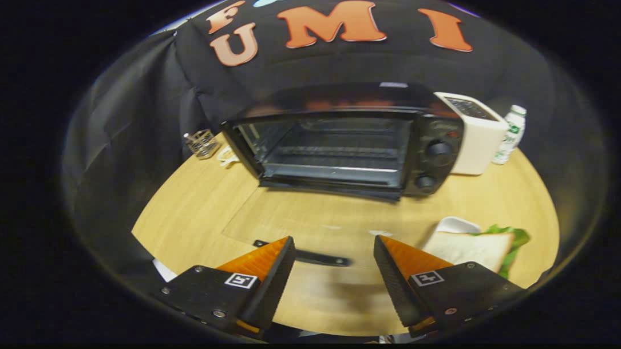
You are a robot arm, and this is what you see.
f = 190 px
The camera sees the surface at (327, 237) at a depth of 0.317 m.
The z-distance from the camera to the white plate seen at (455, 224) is 0.224 m.
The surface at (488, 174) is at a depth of 0.298 m.
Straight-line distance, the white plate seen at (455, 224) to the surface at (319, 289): 0.246 m.
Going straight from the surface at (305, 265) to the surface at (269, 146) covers 0.320 m.
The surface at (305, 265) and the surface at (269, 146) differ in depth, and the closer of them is the surface at (305, 265).
